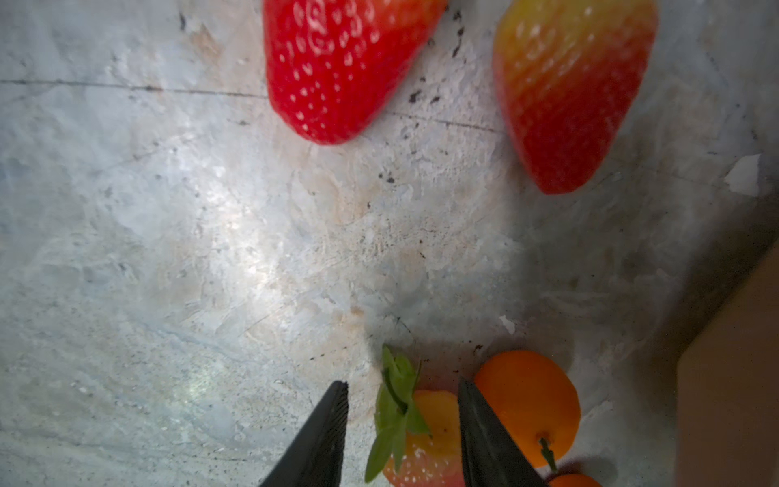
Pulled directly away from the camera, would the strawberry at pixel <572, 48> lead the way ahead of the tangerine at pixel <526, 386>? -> no
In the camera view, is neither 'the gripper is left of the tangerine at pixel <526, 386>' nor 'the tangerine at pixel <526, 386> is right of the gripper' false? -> yes
